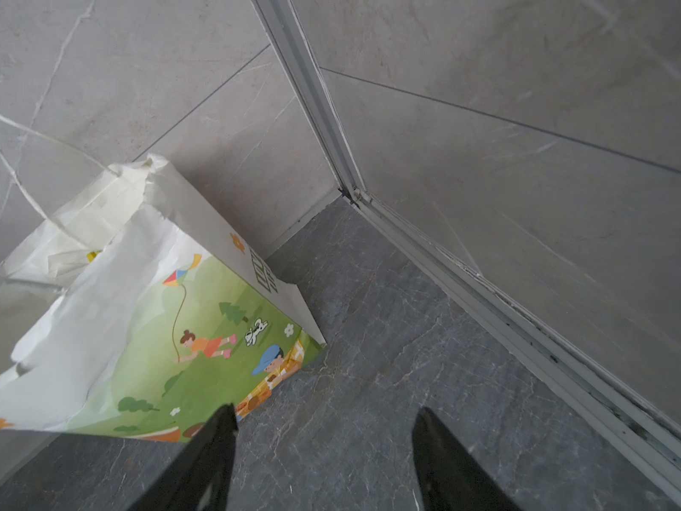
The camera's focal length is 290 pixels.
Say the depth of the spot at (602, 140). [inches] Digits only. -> 6.4
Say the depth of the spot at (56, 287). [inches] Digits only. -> 11.0
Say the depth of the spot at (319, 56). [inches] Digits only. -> 14.3
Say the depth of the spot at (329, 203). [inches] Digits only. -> 20.1
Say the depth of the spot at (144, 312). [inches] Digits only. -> 7.9
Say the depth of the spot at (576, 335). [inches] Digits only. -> 11.3
